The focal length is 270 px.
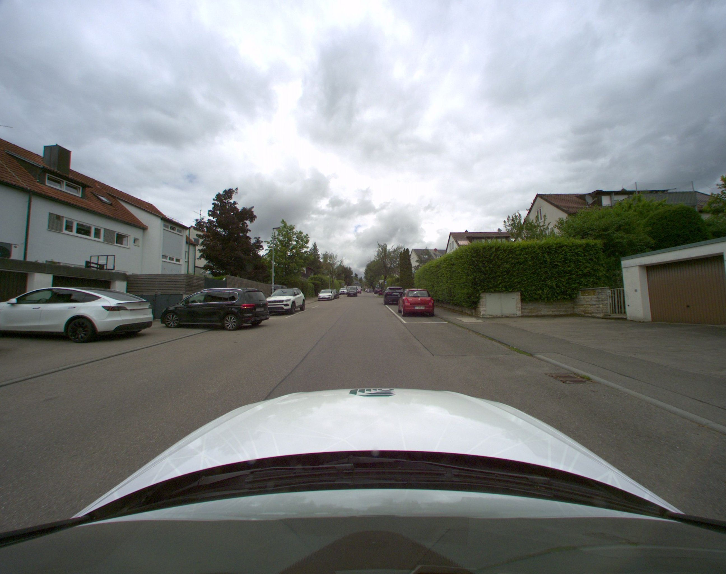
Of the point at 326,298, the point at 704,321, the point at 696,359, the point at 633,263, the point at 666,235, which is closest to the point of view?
the point at 696,359

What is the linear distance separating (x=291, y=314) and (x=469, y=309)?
34.0 ft

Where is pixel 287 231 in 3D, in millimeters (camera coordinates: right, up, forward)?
(-11097, 7379, 37490)

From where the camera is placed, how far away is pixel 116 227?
19.5 m

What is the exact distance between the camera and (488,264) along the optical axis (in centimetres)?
1338

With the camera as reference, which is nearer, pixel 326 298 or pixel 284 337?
pixel 284 337

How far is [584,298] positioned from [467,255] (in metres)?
5.94

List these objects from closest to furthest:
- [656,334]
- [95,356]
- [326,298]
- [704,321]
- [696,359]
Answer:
[696,359] < [95,356] < [656,334] < [704,321] < [326,298]

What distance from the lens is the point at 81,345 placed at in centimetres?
789

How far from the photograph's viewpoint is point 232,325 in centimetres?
1023

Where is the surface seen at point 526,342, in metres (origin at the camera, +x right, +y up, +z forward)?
(4.24, -1.50, 7.26)

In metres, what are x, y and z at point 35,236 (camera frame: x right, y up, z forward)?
(-18.32, 2.67, 14.95)

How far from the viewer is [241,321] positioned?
1060 centimetres

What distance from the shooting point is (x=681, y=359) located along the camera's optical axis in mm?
5407

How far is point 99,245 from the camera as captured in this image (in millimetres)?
18303

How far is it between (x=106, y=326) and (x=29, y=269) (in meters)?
5.27

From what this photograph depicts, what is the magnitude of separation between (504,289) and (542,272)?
2163 mm

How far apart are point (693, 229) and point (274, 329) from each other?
2123 centimetres

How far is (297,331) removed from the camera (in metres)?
9.75

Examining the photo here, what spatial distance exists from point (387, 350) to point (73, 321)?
9.47m

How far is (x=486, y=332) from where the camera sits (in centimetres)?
888

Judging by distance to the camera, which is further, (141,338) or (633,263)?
(633,263)

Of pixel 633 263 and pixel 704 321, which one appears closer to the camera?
pixel 704 321
